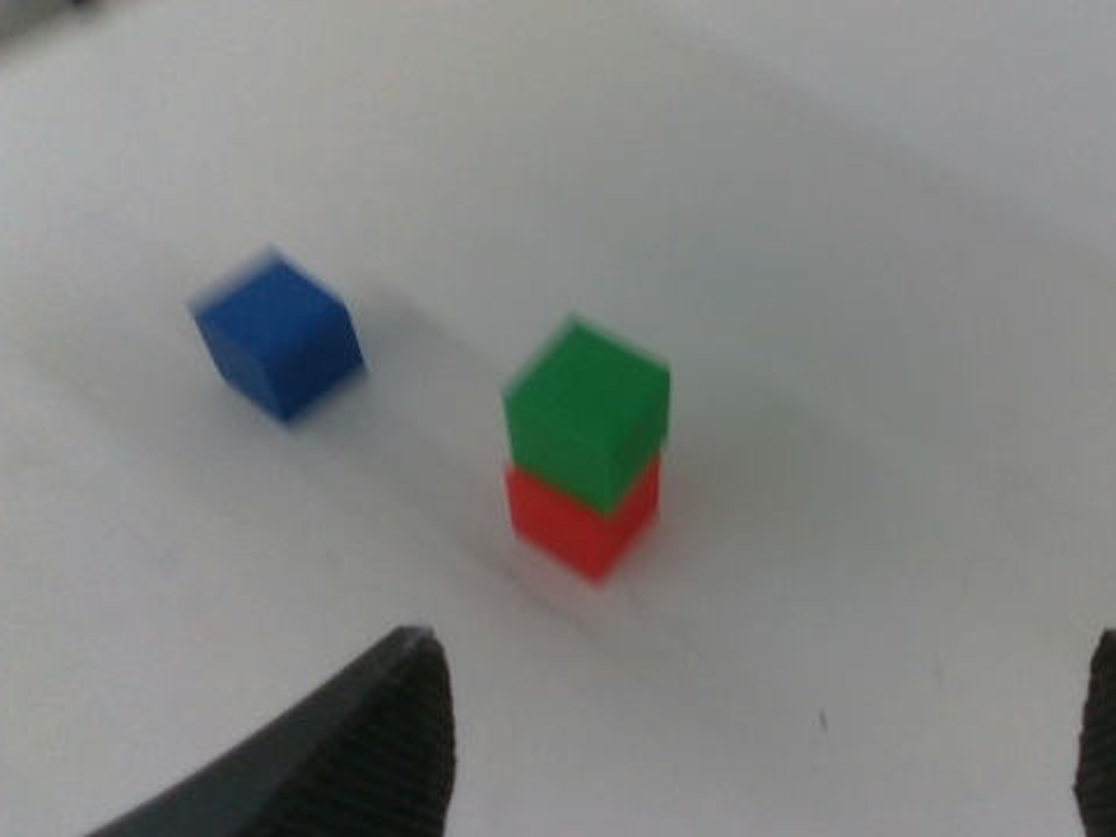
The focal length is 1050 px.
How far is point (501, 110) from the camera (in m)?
0.659
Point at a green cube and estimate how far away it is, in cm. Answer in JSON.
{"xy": [589, 394], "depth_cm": 40.2}
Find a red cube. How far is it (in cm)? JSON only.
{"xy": [584, 535], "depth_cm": 45.1}
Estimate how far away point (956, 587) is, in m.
0.486
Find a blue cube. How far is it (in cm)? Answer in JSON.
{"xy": [275, 322], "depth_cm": 47.9}
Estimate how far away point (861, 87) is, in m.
0.656
